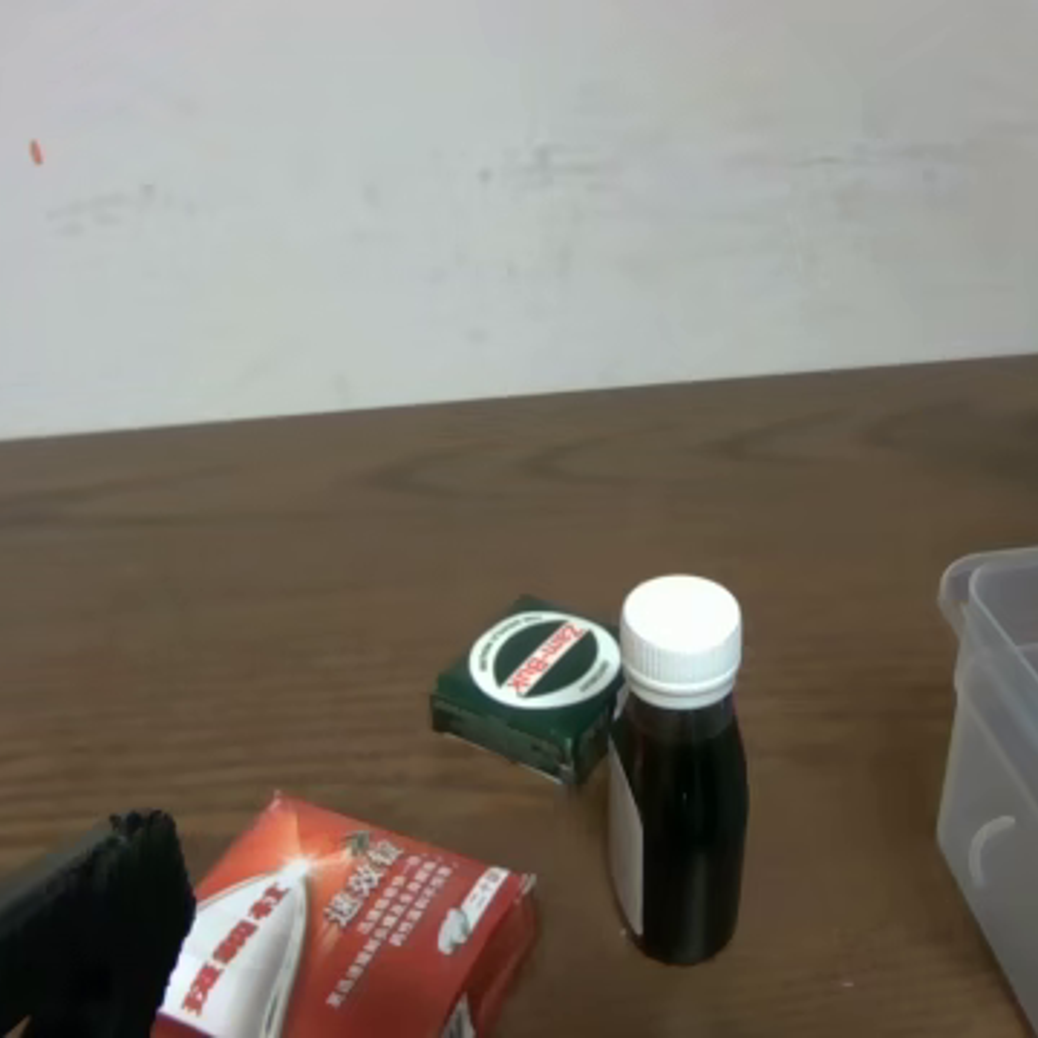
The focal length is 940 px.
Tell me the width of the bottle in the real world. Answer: 3.6 centimeters
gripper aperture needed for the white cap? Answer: 2.8 centimeters
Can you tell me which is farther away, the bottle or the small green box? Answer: the small green box
